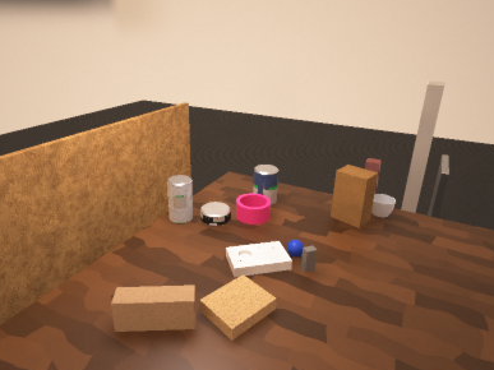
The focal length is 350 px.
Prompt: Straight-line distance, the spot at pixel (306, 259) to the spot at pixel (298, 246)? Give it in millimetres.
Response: About 50 millimetres

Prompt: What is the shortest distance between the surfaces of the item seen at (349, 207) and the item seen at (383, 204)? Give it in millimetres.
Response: About 25 millimetres

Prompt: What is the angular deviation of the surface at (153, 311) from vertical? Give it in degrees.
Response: About 0°

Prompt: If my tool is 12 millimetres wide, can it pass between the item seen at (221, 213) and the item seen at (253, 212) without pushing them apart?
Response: Yep

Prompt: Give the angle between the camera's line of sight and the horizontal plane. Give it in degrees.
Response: About 24°

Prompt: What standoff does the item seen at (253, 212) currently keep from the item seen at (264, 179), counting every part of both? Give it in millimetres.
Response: About 17 millimetres

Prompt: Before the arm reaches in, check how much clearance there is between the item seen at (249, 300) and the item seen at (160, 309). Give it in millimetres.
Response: About 8 millimetres

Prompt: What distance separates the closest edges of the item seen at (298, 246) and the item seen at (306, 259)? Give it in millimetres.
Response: About 26 millimetres

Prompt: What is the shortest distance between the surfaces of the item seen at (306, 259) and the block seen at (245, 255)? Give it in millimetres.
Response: About 22 millimetres

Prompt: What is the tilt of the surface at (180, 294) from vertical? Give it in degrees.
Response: About 90°

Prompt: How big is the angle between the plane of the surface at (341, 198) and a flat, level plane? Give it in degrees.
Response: About 90°

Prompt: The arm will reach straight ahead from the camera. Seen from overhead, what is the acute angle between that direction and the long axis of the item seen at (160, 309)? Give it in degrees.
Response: About 82°

